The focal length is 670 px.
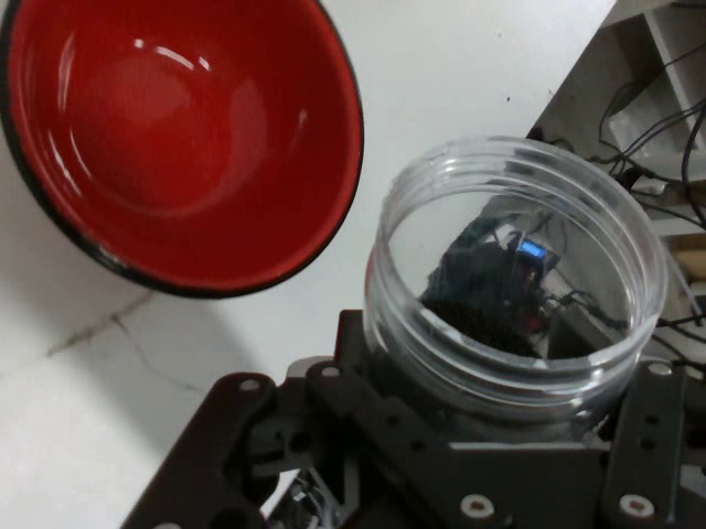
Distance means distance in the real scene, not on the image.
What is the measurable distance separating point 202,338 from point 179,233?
6.2 cm

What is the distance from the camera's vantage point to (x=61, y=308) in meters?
0.297

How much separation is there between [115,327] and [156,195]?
0.064 m

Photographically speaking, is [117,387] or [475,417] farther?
[117,387]

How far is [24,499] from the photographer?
0.290 metres

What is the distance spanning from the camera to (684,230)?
4.975ft

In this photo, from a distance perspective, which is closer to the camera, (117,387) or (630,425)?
(630,425)

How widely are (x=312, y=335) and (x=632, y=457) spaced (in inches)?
10.79

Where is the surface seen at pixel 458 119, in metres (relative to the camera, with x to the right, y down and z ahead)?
(0.070, -0.097, 0.450)

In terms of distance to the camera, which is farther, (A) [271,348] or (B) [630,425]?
(A) [271,348]

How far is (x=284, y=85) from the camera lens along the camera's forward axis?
12.76 inches

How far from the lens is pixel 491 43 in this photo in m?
0.472

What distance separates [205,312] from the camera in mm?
337

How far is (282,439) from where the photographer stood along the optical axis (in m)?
0.135

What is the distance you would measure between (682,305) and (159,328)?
158.5 cm

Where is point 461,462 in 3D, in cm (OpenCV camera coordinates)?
(1.7, 3.1, 10.5)

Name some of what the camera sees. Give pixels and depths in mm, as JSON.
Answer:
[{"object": "red bowl", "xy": [177, 132], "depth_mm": 318}]

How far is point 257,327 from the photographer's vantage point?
13.93 inches
